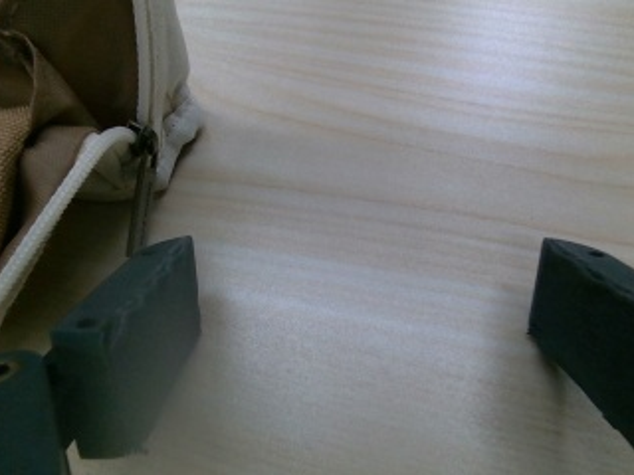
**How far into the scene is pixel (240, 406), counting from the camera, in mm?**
100 millimetres or so.

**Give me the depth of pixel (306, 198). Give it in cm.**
12.8 centimetres.

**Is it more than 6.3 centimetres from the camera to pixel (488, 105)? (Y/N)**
Y

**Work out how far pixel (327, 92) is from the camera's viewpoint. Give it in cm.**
Its depth is about 15.0 centimetres.

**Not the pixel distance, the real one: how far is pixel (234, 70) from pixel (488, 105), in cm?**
It comes to 9.0 centimetres.

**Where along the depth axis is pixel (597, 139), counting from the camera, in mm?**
I'd estimate 139 millimetres.

